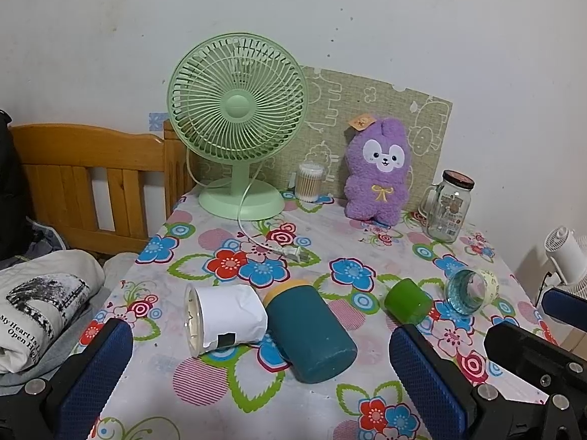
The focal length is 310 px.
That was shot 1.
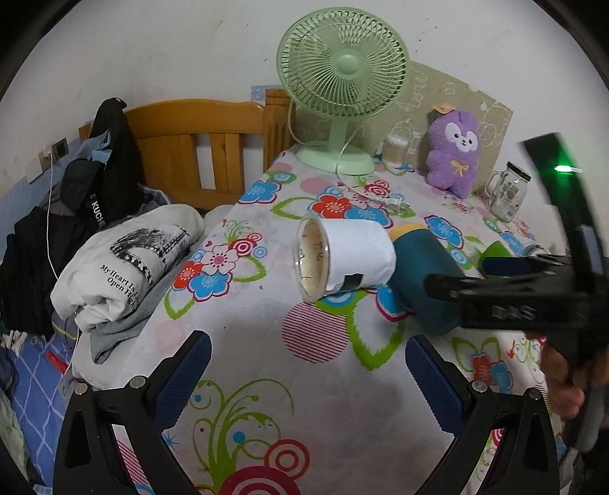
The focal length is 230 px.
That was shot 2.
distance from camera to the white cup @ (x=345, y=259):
17.8cm
